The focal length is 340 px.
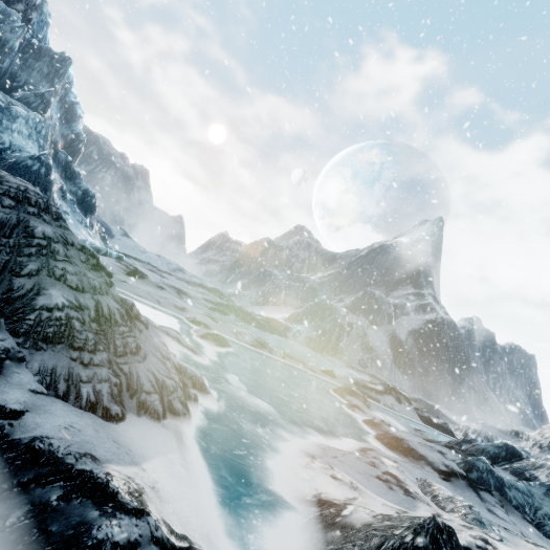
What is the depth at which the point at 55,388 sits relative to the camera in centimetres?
234

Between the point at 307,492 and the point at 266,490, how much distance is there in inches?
14.4

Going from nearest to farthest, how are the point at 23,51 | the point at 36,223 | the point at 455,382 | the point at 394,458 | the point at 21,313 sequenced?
the point at 21,313
the point at 36,223
the point at 394,458
the point at 23,51
the point at 455,382

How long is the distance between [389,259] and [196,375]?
6303 cm

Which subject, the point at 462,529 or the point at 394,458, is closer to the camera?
the point at 462,529

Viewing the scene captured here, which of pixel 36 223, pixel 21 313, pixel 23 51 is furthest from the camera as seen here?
pixel 23 51

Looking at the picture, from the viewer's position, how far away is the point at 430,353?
1532 inches

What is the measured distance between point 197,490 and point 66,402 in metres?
1.12

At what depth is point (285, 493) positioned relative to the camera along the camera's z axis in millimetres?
2992

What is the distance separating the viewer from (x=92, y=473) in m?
1.72

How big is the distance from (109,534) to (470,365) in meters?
47.0

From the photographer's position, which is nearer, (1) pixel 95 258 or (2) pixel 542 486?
(1) pixel 95 258

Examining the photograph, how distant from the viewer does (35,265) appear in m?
3.06

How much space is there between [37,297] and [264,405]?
374cm

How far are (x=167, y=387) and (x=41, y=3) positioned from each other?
41771 millimetres

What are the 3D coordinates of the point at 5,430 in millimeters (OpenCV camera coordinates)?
(-1498, 862, 1826)

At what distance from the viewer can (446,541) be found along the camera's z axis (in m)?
2.04

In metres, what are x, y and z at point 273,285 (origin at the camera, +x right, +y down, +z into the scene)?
(-0.20, 1.55, 49.66)

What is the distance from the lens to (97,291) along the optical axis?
3602mm

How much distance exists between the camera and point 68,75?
30852mm

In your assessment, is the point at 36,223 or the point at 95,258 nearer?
the point at 36,223

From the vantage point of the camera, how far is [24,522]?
4.67ft

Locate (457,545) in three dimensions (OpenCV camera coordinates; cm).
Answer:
(110, 163, 207)
